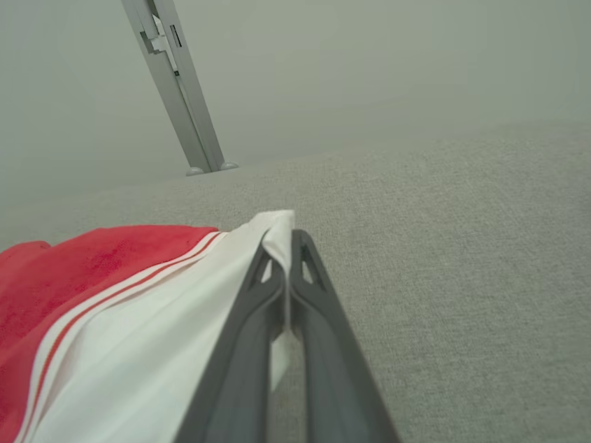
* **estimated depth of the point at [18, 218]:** 0.412 m
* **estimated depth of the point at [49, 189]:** 0.706 m
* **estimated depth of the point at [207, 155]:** 0.684 m
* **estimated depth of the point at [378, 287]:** 0.220 m
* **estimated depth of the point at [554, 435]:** 0.149 m
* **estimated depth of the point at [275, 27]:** 0.544 m
